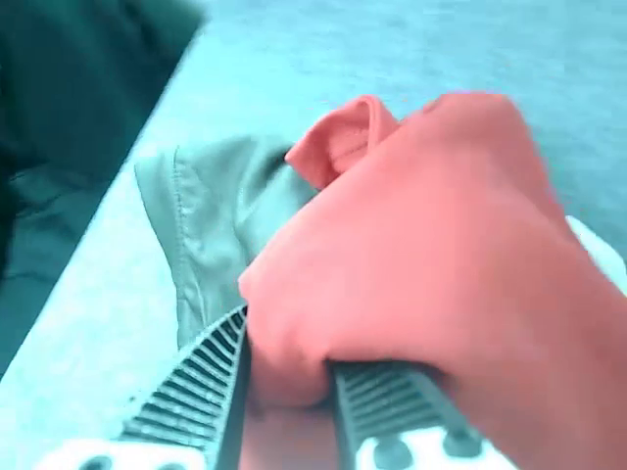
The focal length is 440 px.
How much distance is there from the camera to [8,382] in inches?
16.02

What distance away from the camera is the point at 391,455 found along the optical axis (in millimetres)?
75

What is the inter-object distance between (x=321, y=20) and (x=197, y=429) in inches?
17.76

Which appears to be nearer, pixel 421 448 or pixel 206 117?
pixel 421 448

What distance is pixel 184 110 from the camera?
46.2 centimetres

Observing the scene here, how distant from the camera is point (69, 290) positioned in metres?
0.424

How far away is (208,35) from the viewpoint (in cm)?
49.1

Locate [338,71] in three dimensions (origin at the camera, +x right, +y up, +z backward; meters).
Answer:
(0.025, 0.157, -0.425)

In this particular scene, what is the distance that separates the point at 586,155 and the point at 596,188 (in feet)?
0.093

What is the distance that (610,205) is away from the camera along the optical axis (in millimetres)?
320

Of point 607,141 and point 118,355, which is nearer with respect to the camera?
point 607,141

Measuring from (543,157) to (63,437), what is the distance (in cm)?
45.3

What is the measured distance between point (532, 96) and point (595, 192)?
0.095 m

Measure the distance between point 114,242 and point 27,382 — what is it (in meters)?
0.145

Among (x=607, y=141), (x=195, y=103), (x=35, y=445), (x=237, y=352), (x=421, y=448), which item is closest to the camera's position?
(x=421, y=448)

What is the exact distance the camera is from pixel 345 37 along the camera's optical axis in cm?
43.7

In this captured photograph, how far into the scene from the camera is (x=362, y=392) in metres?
0.095

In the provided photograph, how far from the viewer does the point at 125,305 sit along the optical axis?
401mm

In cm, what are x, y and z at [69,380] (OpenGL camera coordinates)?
(-21.4, -12.7, -39.1)

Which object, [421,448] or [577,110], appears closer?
[421,448]

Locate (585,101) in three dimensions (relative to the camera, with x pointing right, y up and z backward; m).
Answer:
(0.216, 0.106, -0.351)

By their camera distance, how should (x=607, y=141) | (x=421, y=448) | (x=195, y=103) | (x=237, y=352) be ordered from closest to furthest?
1. (x=421, y=448)
2. (x=237, y=352)
3. (x=607, y=141)
4. (x=195, y=103)

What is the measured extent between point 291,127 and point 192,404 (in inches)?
14.01
